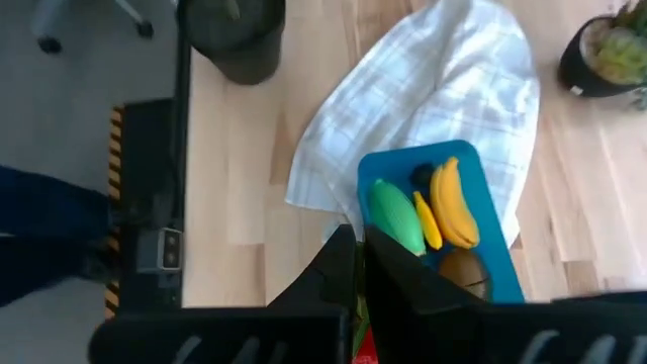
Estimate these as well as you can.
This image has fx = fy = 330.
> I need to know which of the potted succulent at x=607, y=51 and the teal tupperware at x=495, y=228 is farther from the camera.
the potted succulent
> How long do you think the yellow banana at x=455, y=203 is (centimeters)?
8.9 centimeters
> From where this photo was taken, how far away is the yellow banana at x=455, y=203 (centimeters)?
35.2 centimeters
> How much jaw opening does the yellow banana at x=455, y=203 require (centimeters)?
3.6 centimeters
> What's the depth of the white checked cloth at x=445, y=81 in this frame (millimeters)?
419 millimeters
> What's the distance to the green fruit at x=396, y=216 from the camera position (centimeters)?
33.6 centimeters
